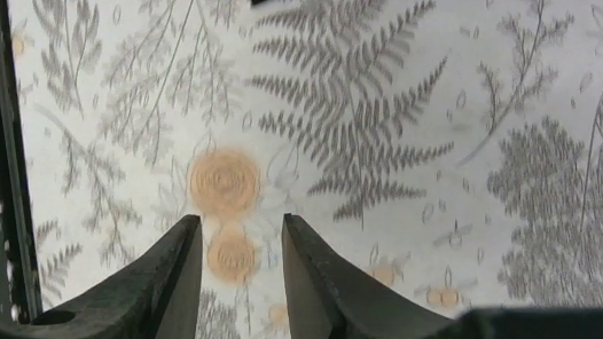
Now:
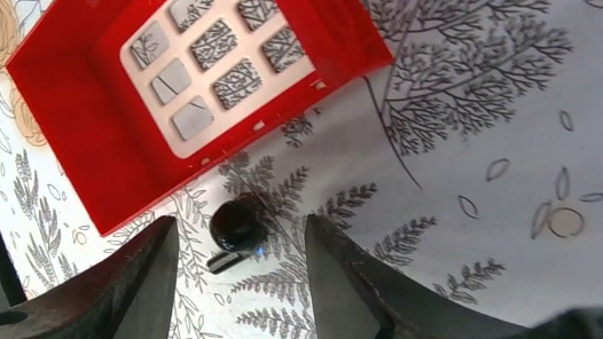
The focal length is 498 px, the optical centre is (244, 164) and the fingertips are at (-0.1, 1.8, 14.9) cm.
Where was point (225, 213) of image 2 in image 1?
out of view
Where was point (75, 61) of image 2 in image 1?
out of view
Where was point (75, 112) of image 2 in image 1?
out of view
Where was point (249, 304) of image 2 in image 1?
[267, 34]
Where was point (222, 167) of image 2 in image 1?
out of view
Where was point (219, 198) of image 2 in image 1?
out of view
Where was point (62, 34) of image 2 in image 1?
out of view
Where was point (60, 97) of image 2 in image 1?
out of view
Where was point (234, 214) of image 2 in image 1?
out of view
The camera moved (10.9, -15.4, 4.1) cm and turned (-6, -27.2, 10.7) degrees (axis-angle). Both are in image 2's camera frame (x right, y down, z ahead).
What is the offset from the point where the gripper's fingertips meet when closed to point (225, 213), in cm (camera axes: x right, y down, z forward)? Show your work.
In image 1: out of view, so can't triangulate
Depth ≈ 16.1 cm
Right of the camera = (x − centre x) × depth ÷ focal length = (225 − 244) × 16.1 ÷ 498 = -0.6 cm
Down from the camera = (y − centre y) × depth ÷ focal length = (213 − 164) × 16.1 ÷ 498 = 1.6 cm
From the fingertips = (right, down, depth) − fingertips = (-0.6, 1.6, 16.1) − (-0.1, 1.8, 14.9) = (-0.5, -0.2, 1.2) cm
Would closing now pinch that exact spot? maybe
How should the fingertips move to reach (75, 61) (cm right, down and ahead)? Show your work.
In image 1: out of view, so can't triangulate
Depth ≈ 17.4 cm
Right of the camera = (x − centre x) × depth ÷ focal length = (75 − 244) × 17.4 ÷ 498 = -5.9 cm
Down from the camera = (y − centre y) × depth ÷ focal length = (61 − 164) × 17.4 ÷ 498 = -3.6 cm
From the fingertips = (right, down, depth) − fingertips = (-5.9, -3.6, 17.4) − (-0.1, 1.8, 14.9) = (-5.8, -5.4, 2.5) cm
Would closing now pinch that exact spot? no
